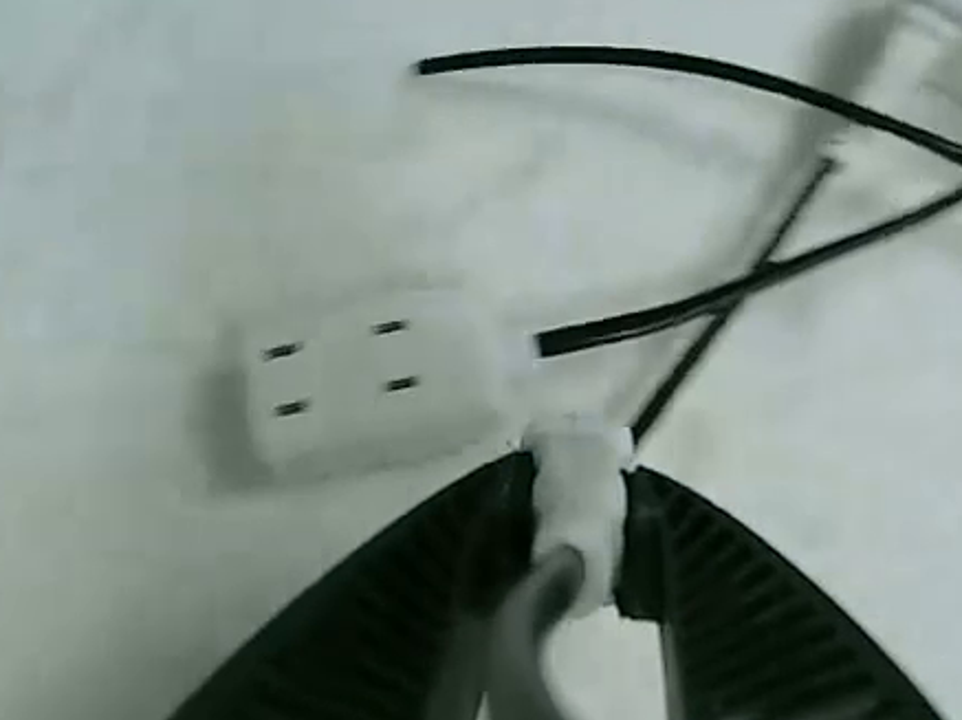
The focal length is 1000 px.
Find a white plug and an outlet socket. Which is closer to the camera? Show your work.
White plug: pixel (575, 467), depth ≈ 13.4 cm
Outlet socket: pixel (366, 384), depth ≈ 20.8 cm
Depths: 13.4 < 20.8
Closer to the camera: white plug
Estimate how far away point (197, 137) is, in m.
0.232
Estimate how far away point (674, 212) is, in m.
0.225
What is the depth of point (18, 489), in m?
0.201
